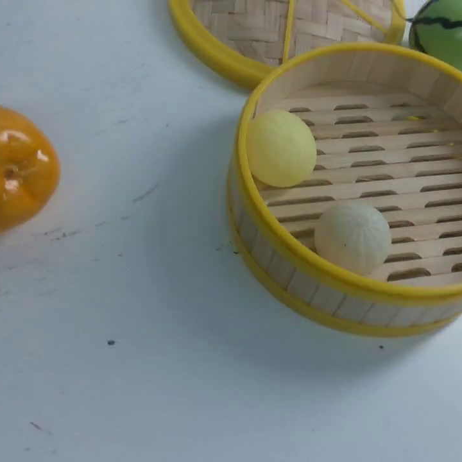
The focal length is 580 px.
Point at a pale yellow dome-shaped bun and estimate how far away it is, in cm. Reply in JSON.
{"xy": [280, 135], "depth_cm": 39.6}
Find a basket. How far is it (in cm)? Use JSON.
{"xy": [425, 156], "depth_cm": 46.2}
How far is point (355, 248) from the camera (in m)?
0.37
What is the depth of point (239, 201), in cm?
38.3
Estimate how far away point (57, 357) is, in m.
0.35
